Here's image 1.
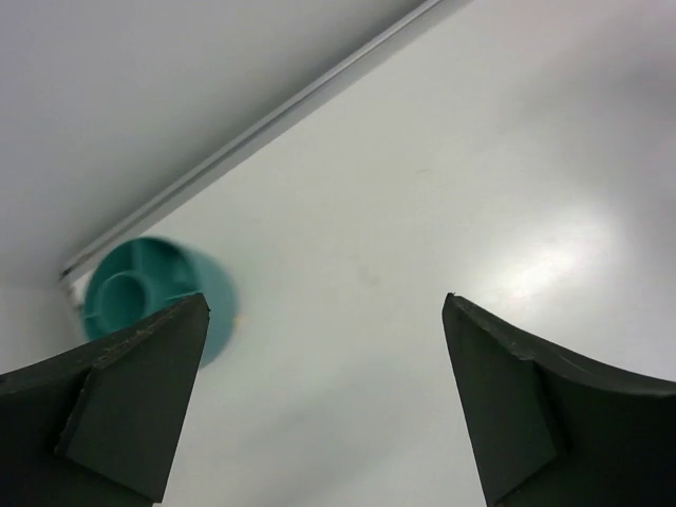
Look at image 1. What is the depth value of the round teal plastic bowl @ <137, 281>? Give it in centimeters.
about 43.7 centimeters
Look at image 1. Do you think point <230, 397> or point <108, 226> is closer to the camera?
point <230, 397>
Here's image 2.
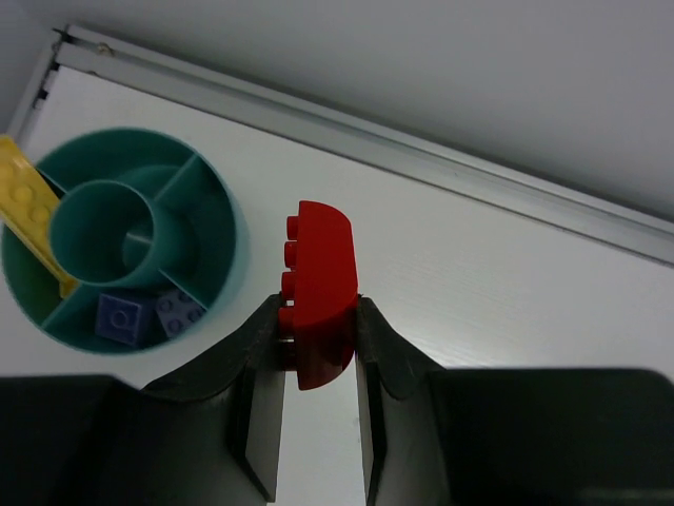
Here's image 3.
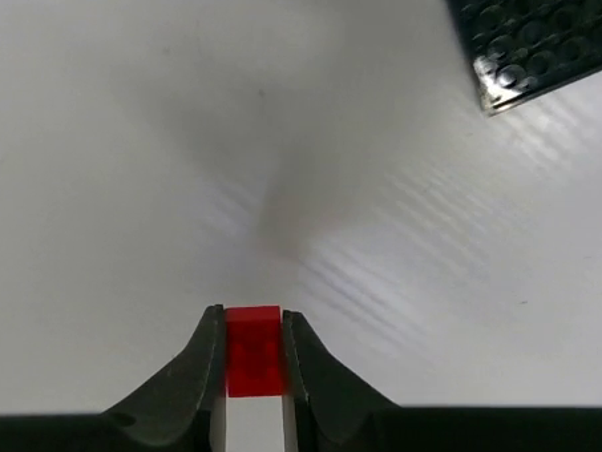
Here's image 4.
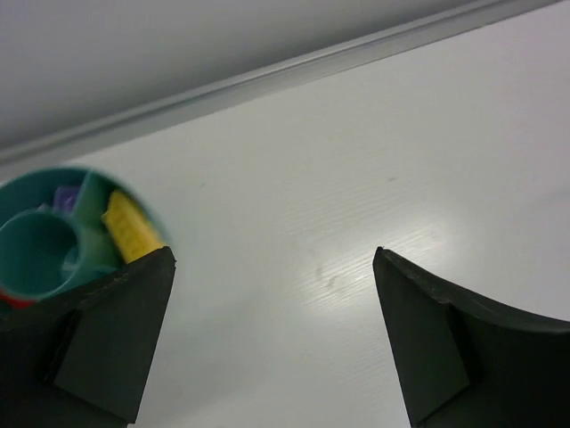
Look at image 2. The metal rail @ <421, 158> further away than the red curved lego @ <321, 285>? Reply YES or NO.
YES
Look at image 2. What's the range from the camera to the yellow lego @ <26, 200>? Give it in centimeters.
about 25.7 centimeters
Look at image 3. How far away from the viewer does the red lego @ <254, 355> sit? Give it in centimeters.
about 14.2 centimeters
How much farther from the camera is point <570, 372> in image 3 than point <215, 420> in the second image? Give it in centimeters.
12.5 centimeters
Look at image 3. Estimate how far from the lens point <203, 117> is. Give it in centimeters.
about 15.9 centimeters
